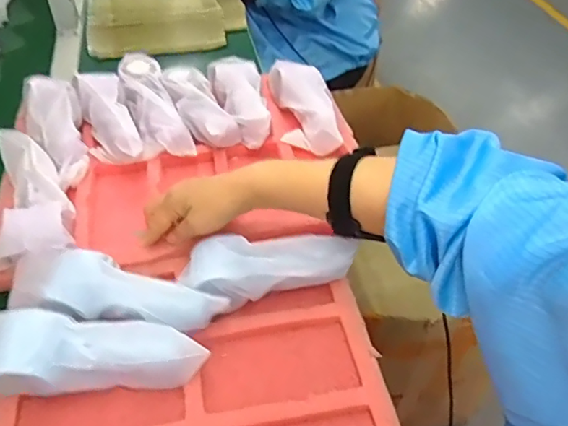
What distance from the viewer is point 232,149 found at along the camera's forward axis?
0.69 meters

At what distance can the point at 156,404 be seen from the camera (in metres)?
0.46

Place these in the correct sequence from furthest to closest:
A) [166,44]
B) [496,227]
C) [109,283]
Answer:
[166,44] → [109,283] → [496,227]

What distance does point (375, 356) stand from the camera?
19.16 inches

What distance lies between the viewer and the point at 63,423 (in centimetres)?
44.3

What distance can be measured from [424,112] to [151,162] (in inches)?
29.52

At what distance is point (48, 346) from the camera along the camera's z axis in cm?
43.7

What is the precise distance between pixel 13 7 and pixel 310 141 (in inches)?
32.90

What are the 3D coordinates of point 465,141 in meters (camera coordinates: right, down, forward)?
(0.147, -0.058, 0.430)

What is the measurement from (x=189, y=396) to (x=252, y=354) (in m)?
0.07

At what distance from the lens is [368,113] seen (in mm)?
1232

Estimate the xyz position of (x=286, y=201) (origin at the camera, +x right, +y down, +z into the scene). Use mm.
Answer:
(2, -11, 503)

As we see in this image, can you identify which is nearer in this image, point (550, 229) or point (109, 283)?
point (550, 229)

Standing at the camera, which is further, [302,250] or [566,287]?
[302,250]

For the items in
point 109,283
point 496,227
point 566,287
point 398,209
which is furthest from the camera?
point 109,283

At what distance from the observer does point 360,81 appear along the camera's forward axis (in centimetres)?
144.1

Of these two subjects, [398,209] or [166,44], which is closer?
[398,209]

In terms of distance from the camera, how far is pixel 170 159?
2.214 feet

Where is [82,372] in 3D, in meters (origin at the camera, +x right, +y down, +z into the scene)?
(-0.165, 0.131, 0.436)

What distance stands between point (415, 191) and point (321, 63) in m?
0.89

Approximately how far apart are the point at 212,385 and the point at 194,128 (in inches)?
13.77

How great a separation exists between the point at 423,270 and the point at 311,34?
0.90 meters

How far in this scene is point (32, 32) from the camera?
1115 millimetres
